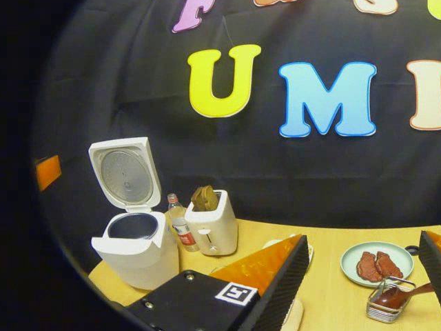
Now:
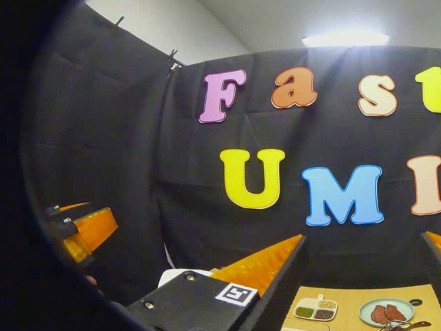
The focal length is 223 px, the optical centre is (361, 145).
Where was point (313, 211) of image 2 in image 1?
[289, 117]
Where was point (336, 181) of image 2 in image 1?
[320, 78]
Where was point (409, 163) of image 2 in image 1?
[409, 65]
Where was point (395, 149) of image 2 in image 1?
[393, 50]
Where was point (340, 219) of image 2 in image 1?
[322, 129]
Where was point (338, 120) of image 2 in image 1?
[328, 16]
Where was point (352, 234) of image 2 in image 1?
[336, 150]
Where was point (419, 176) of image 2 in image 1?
[421, 82]
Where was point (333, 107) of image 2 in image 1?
[323, 3]
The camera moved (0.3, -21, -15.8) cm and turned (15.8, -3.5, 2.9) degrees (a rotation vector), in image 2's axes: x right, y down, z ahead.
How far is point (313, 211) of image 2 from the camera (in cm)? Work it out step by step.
Same point in image 1: (289, 117)
Lens distortion: too large to triangulate
Estimated depth ≈ 90.5 cm
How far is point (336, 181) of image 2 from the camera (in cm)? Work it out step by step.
Same point in image 1: (320, 78)
Lens distortion: too large to triangulate
Estimated depth ≈ 94.0 cm
